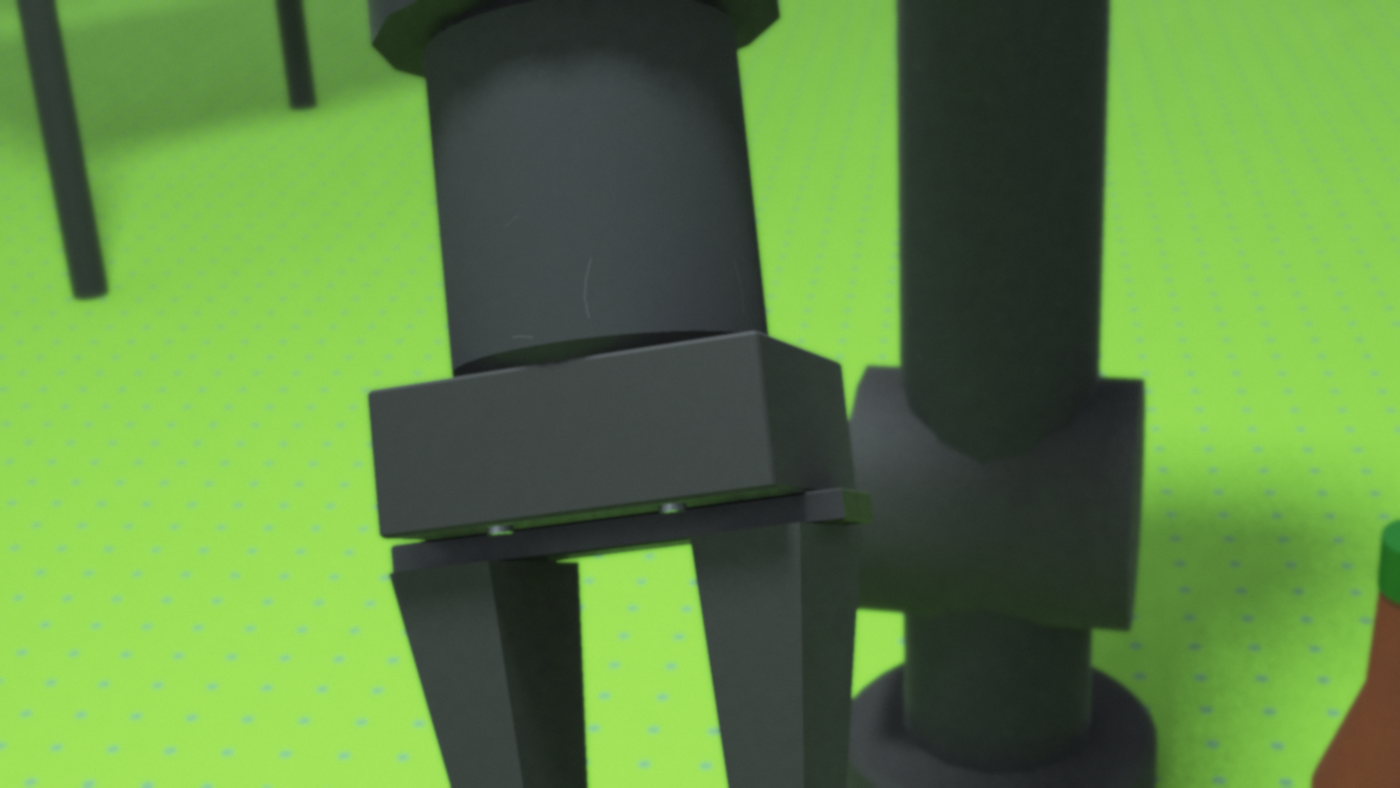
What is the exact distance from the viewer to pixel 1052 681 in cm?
83.7

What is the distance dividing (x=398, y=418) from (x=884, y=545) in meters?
0.456

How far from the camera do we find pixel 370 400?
0.374 metres

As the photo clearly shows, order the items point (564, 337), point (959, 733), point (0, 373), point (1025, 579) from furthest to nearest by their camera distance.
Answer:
point (0, 373), point (959, 733), point (1025, 579), point (564, 337)

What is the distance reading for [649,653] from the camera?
3.360 feet

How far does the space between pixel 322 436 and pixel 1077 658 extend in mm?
611

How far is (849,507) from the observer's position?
36.6 centimetres

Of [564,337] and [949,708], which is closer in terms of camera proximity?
[564,337]

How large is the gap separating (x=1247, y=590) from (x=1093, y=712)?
0.654 ft

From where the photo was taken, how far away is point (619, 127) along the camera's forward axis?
36.5cm

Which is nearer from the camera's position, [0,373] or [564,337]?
[564,337]

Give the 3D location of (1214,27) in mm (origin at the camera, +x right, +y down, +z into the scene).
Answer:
(550, -392, 2151)

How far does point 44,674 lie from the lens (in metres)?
1.038

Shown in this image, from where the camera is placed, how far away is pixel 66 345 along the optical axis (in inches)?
57.90

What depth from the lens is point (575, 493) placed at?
359 mm

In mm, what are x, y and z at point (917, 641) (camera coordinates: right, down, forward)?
(92, 105, 850)

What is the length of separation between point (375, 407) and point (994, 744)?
0.526 m

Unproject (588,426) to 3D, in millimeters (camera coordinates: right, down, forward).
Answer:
(-20, 6, 359)

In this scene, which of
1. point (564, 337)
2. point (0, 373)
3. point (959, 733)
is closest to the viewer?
point (564, 337)

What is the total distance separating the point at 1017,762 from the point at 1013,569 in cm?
10.1

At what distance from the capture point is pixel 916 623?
2.777 feet

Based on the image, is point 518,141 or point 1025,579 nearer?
point 518,141

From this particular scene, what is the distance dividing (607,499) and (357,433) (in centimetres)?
96.2
